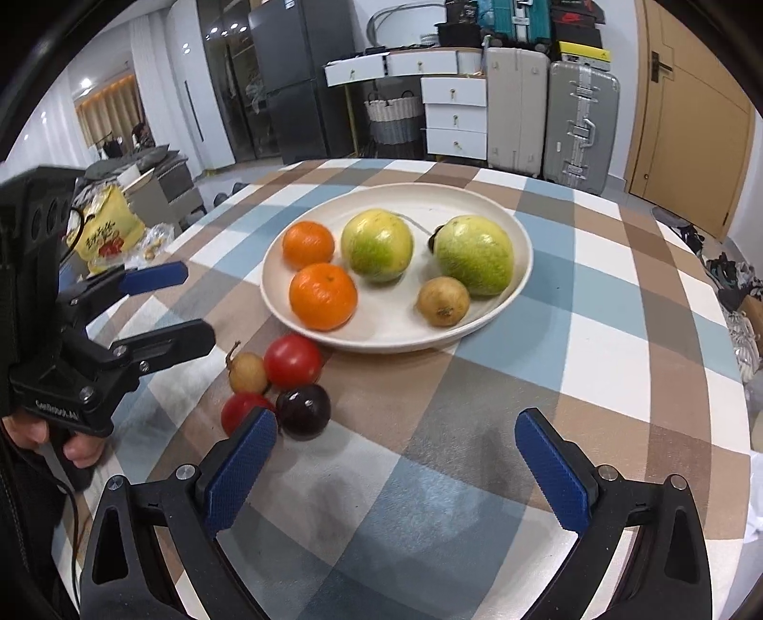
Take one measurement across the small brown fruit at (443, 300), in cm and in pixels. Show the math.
Physical size ≈ 2.9 cm
Endpoints: (425, 319), (461, 283)
Size in the image = √((461 - 425)² + (319 - 283)²) = 51 px
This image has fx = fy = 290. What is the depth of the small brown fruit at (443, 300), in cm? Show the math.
Distance from the camera = focal length · physical size / size in the image = 290 · 2.9 / 51 = 16.5 cm
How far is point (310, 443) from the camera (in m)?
0.139
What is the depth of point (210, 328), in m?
0.121
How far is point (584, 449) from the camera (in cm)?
11.9
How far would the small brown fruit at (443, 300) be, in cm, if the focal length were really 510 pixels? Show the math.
Distance from the camera = focal length · physical size / size in the image = 510 · 2.9 / 51 = 29.0 cm
